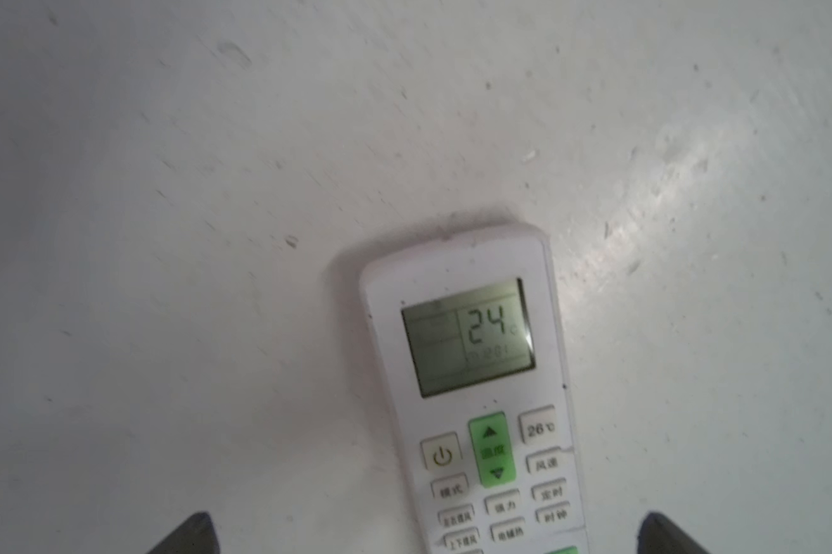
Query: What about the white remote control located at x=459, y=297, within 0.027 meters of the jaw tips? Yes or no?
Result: no
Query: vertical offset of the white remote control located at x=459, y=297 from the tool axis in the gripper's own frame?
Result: up by 0.034 meters
